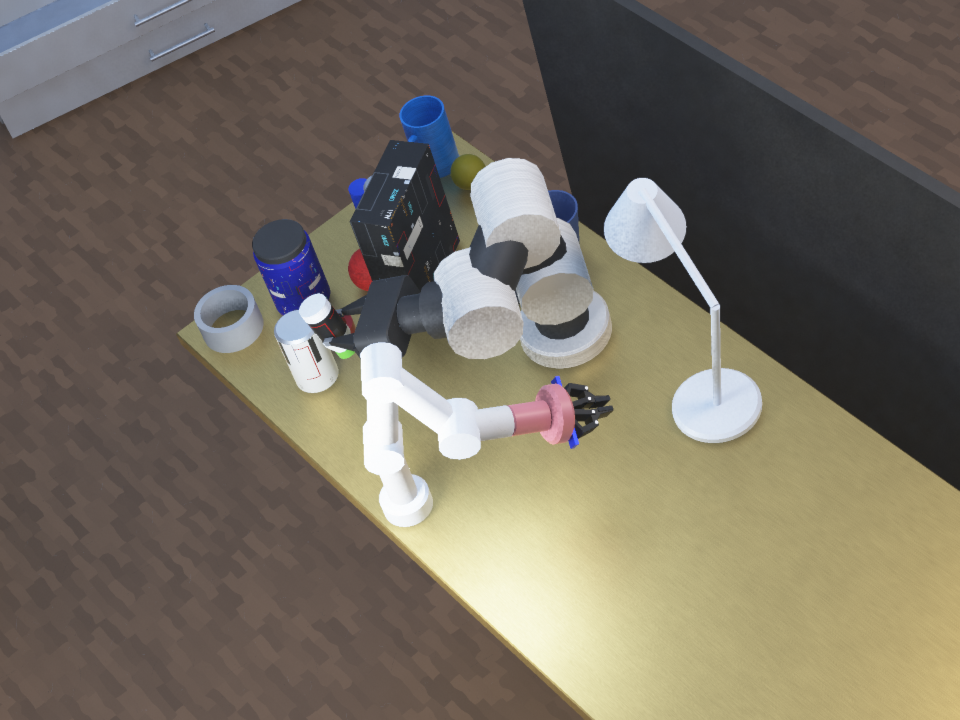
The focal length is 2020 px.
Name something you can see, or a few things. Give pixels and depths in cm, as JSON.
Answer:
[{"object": "jar", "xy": [288, 264], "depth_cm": 299.7}, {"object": "ball", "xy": [466, 170], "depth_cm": 314.9}]

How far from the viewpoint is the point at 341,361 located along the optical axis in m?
3.021

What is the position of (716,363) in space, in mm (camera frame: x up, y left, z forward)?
(-5, -315, 2688)

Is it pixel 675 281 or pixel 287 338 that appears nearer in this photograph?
pixel 287 338

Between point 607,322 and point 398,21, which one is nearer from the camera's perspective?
point 607,322

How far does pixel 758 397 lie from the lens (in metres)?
2.793

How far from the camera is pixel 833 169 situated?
2806mm

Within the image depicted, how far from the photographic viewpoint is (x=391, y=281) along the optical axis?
281.5 cm

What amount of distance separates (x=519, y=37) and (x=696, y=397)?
1.825 meters

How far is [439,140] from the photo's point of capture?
3.167 meters

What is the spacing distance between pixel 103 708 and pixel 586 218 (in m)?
1.223

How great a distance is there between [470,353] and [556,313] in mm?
174

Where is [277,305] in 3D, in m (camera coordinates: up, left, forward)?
(0.083, 0.309, 3.082)

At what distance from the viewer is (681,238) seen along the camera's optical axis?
8.799ft

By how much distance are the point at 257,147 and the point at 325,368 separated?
1.549m

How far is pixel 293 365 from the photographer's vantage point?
2.944m

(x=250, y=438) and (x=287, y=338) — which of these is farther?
(x=250, y=438)

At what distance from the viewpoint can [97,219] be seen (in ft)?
14.350
